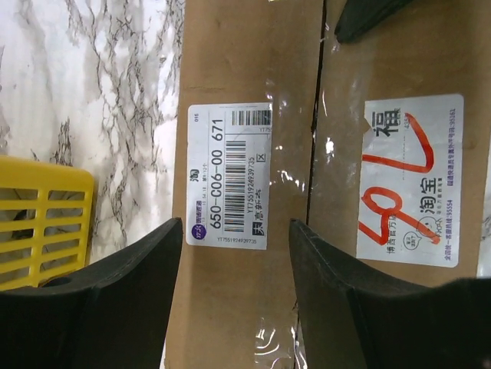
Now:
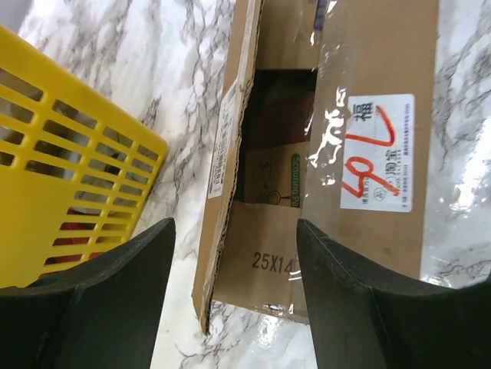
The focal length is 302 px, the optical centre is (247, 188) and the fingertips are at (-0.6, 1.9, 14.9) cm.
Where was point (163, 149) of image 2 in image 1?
[89, 182]
